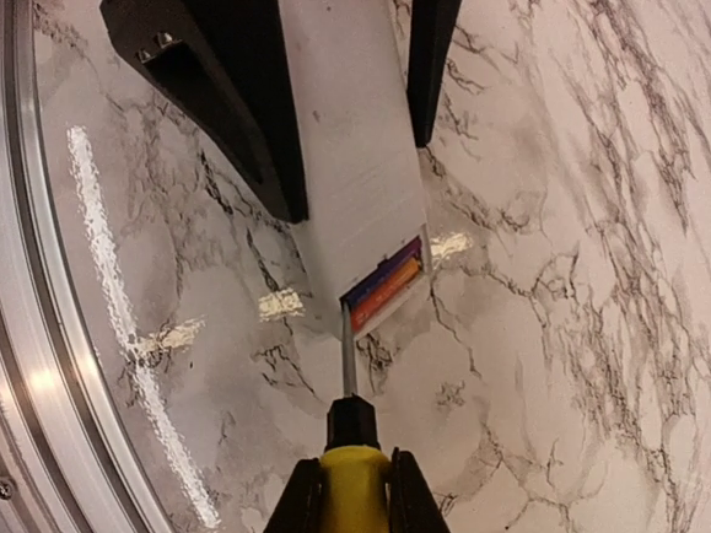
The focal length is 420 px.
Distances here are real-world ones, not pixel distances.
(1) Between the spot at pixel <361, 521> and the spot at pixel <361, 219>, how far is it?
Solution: roughly 92 millimeters
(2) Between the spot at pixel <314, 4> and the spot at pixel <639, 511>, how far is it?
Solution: roughly 375 millimeters
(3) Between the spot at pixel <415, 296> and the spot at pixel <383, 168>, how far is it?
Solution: roughly 75 millimeters
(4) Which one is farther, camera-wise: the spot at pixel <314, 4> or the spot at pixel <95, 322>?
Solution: The spot at pixel <95, 322> is further away.
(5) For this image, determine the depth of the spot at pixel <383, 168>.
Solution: The depth is 137 millimeters.
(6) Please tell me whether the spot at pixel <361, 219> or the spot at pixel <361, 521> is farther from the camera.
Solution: The spot at pixel <361, 219>, I'd say.
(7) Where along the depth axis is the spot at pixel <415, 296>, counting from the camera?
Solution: About 194 millimeters from the camera.
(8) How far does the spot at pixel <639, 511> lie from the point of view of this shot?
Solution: 239 millimeters, roughly.
